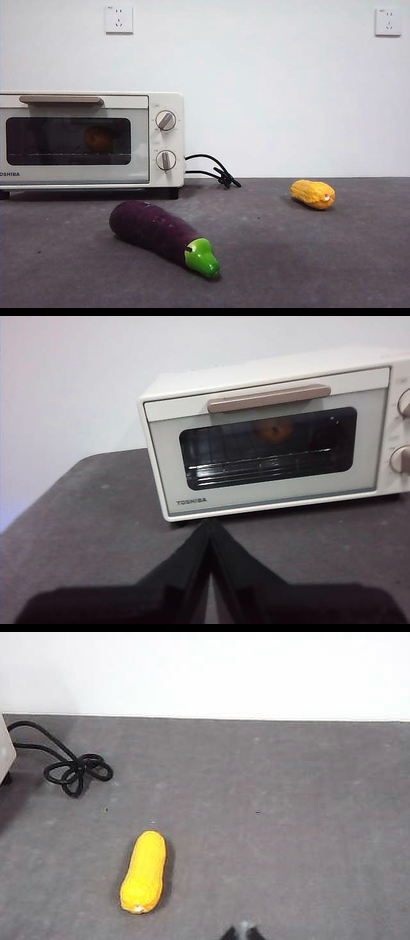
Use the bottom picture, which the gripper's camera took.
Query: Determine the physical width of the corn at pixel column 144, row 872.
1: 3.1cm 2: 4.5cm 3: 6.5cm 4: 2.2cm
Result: 2: 4.5cm
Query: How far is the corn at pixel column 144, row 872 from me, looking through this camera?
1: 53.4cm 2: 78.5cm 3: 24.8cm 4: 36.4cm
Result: 1: 53.4cm
